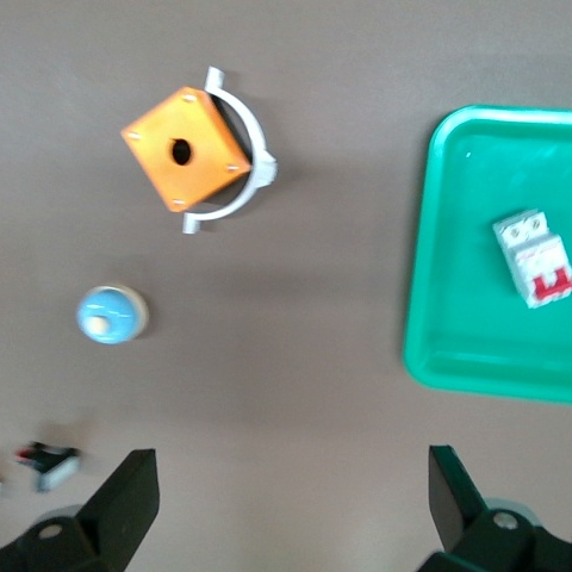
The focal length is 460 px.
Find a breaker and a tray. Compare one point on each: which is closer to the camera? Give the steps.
Breaker: pixel (534, 257), depth ≈ 36.9 cm
Tray: pixel (476, 346), depth ≈ 46.5 cm
Depths: 36.9 < 46.5
Closer: breaker
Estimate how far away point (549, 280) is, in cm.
36.8
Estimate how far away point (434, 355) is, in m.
0.467
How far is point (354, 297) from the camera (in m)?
0.465
